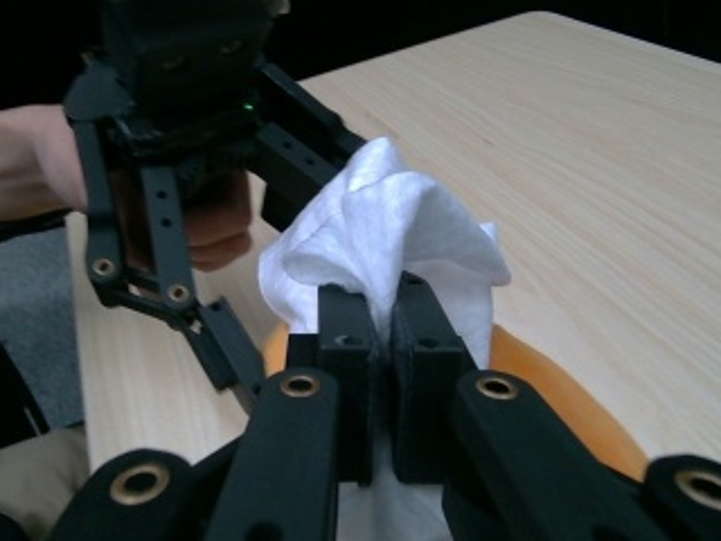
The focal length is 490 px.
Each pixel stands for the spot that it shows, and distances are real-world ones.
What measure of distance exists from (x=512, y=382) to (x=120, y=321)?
0.951ft

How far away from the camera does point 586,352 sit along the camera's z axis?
0.26 meters

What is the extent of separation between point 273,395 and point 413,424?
0.079 feet

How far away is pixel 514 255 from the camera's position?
12.63 inches

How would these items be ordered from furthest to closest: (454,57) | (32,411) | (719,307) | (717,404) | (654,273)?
1. (454,57)
2. (32,411)
3. (654,273)
4. (719,307)
5. (717,404)

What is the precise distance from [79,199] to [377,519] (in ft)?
0.69

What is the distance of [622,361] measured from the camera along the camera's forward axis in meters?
0.26

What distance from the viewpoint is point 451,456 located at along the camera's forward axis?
0.08m

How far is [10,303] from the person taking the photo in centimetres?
129.7

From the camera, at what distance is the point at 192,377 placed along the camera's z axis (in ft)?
0.88

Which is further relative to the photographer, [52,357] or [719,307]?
[52,357]

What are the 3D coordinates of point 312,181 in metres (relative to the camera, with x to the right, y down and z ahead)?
(-0.017, -0.031, 0.171)

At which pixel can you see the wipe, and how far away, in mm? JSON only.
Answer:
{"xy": [384, 226], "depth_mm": 93}

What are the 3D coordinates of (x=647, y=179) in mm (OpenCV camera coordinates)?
(205, -66, 369)

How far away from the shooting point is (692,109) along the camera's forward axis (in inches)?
17.10

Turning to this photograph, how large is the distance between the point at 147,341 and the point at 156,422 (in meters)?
0.06

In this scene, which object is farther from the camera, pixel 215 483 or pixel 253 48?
pixel 253 48

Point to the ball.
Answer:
(566, 395)

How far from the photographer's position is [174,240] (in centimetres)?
14.7
